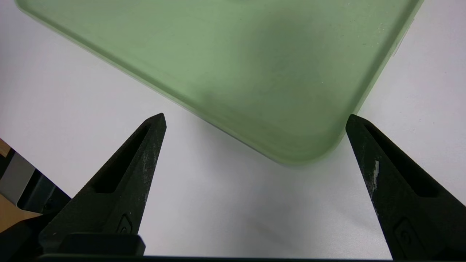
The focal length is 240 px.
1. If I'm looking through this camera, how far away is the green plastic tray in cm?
approx. 19.1 centimeters
